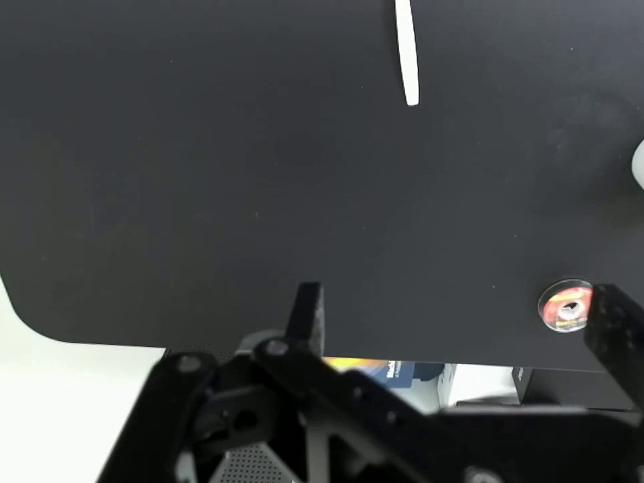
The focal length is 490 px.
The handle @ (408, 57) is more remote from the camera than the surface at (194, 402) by 0.323 meters.
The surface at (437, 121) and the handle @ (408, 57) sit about 0.066 meters from each other.
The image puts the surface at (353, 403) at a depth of 0.089 meters.
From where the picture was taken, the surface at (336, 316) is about 0.594 meters away.
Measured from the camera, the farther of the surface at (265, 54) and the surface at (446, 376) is the surface at (446, 376).
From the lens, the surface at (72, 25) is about 0.429 meters away.
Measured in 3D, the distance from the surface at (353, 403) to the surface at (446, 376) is 0.998 meters.
